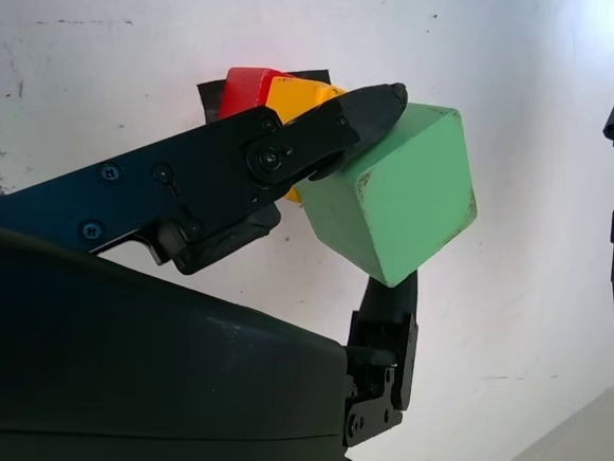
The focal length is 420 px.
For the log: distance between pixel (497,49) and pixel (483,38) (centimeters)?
They're about 1.9 centimeters apart.
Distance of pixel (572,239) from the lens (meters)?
About 0.512 meters.
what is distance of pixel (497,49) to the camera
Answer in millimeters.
About 330 millimeters.
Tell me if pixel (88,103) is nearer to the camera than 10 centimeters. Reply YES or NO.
NO
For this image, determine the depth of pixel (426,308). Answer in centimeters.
40.9 centimeters or so.
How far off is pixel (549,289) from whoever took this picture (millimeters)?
I'd estimate 528 millimeters.
